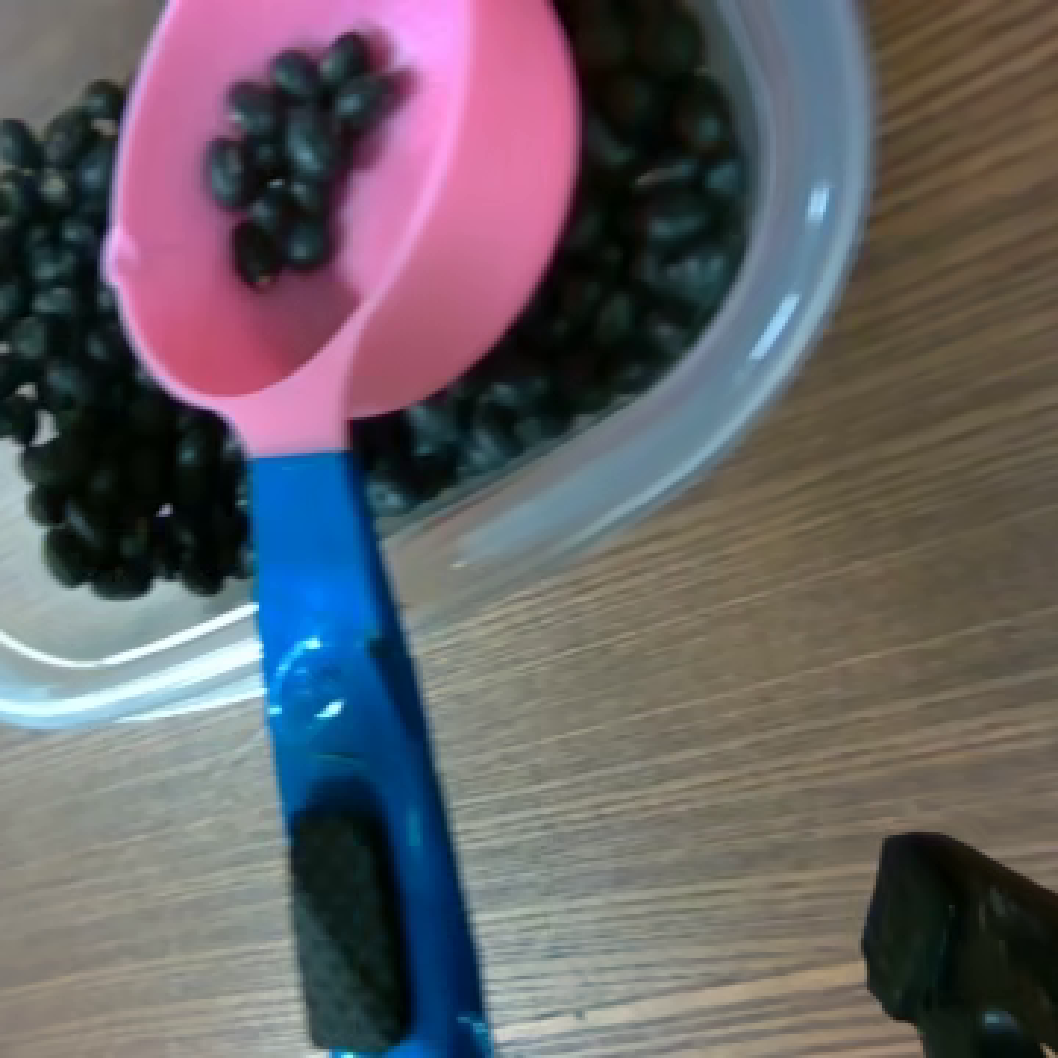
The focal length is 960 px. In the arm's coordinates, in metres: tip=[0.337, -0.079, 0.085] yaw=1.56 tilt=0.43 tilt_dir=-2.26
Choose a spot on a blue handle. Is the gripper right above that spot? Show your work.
Blue handle: pixel (339, 671)
Spot straight below the gripper: (456, 845)
Gap right in the image ≈ -0.015 m
Gap up in the image ≈ 0.017 m
Image right, in the arm's axes = (cos(yaw), sin(yaw)) = (cos(1.56), sin(1.56)) = (0.011, 1.000)
Image up, in the arm's axes = (-sin(yaw), cos(yaw)) = (-1.000, 0.011)
Move = gap right × image right + gap up × image up = -0.015 × (0.011, 1.000) + 0.017 × (-1.000, 0.011) = (-0.017, -0.015) m
Goal = tip + move = (0.337, -0.079) + (-0.017, -0.015) = (0.320, -0.094) m
Distance to move = √((-0.017)² + (-0.015)²) = 0.023 m
Lined up (within 0.02 m)? 0.023 ≥ 0.02, so no
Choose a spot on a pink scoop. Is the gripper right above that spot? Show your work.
Pink scoop: pixel (462, 157)
Spot straight below the gripper: (456, 845)
Gap right in the image ≈ -0.007 m
Gap up in the image ≈ 0.075 m
Image right, in the arm's axes = (cos(yaw), sin(yaw)) = (cos(1.56), sin(1.56)) = (0.011, 1.000)
Image up, in the arm's axes = (-sin(yaw), cos(yaw)) = (-1.000, 0.011)
Move = gap right × image right + gap up × image up = -0.007 × (0.011, 1.000) + 0.075 × (-1.000, 0.011) = (-0.075, -0.006) m
Goal = tip + move = (0.337, -0.079) + (-0.075, -0.006) = (0.262, -0.085) m
Distance to move = √((-0.075)² + (-0.006)²) = 0.075 m
Lined up (within 0.02 m)? 0.075 ≥ 0.02, so no
